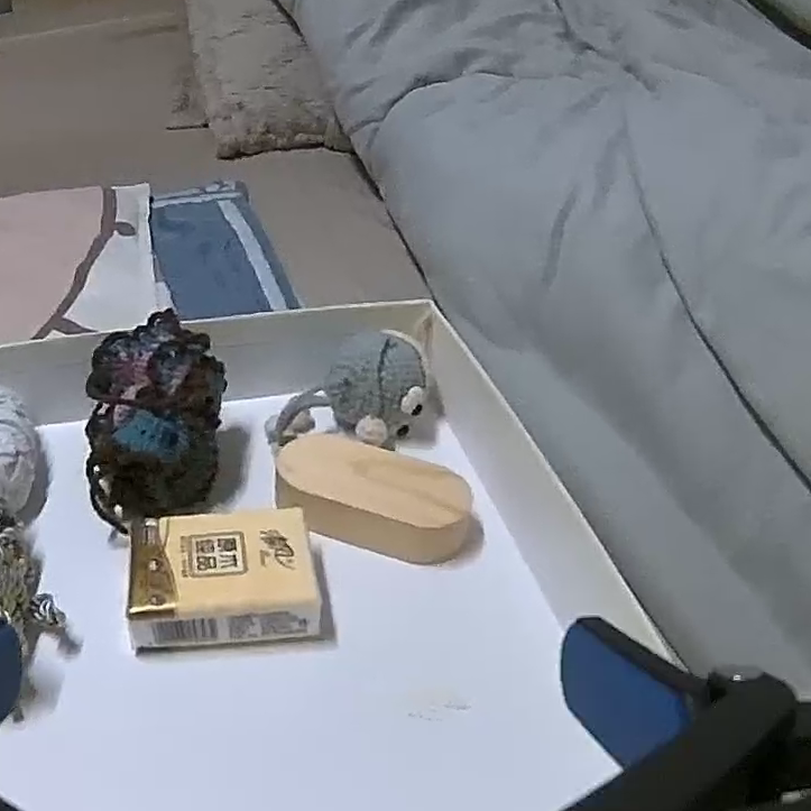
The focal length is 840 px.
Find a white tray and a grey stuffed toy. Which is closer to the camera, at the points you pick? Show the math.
White tray: at (421, 726), depth ~ 29.6 cm
Grey stuffed toy: at (377, 386), depth ~ 41.0 cm
Comparison: 29.6 < 41.0
Closer: white tray
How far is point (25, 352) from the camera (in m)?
0.41
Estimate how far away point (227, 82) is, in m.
0.78
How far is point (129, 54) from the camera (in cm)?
98.3
